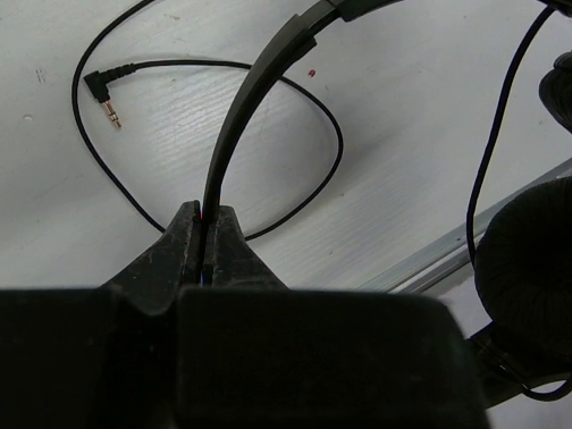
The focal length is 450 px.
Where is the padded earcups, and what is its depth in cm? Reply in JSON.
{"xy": [541, 280], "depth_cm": 15.5}
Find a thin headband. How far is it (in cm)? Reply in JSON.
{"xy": [269, 70], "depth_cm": 10.8}
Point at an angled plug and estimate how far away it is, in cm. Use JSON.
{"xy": [104, 99], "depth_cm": 20.7}
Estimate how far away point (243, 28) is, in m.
0.220
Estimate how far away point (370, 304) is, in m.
0.034
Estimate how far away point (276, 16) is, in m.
0.224
